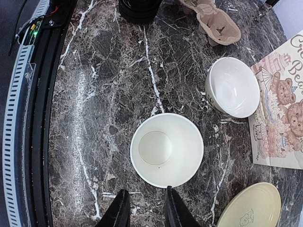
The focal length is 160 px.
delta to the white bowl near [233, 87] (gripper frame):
181 mm to the right, 5 mm up, 239 mm forward.
